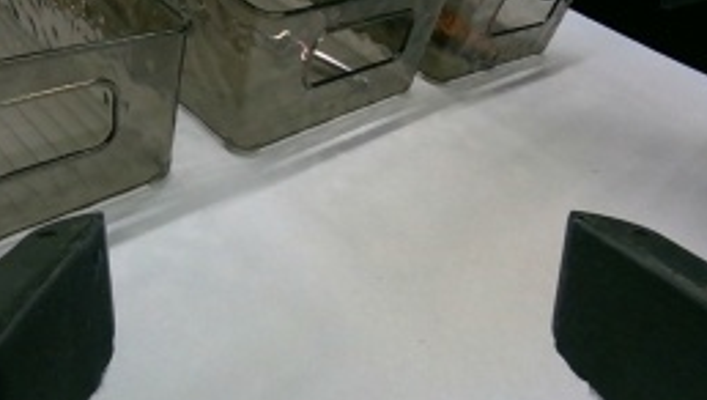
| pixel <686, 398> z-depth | 7.5cm |
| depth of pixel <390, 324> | 24.0cm |
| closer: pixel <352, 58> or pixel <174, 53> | Pixel <174, 53> |
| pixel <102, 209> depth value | 24.3cm |
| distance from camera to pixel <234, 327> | 21.7cm |
